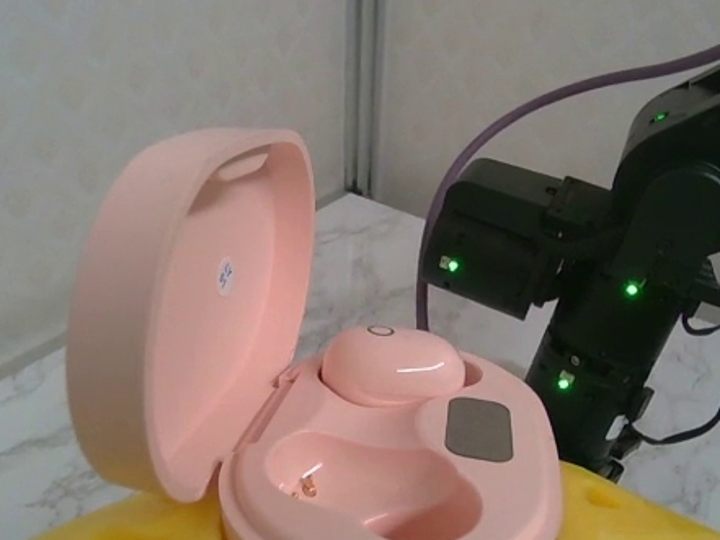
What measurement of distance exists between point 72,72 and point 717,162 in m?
0.471

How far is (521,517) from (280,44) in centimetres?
69.8

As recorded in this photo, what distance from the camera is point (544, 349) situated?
1.085 feet

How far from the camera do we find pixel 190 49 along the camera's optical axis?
60.8cm

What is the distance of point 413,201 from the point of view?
88.2cm

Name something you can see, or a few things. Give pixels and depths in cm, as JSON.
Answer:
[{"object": "matching seated earbud", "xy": [392, 362], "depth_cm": 9.8}, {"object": "small dark rectangular panel", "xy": [479, 429], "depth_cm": 8.7}]

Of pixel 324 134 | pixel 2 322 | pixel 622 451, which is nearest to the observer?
pixel 622 451

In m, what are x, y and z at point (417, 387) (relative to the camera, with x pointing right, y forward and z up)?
(0.009, 0.096, -0.018)

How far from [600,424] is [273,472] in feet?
0.907

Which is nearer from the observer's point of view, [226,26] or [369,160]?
[226,26]

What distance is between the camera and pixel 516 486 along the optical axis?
7.6 centimetres

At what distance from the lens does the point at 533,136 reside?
738mm

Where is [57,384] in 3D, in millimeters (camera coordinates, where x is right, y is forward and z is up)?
(-243, 517, -92)

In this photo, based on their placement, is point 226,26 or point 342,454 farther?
point 226,26

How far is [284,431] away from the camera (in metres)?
0.086

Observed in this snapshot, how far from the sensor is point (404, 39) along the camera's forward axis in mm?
792

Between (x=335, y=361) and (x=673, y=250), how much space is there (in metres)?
0.210

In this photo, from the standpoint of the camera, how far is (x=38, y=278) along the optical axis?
560 mm
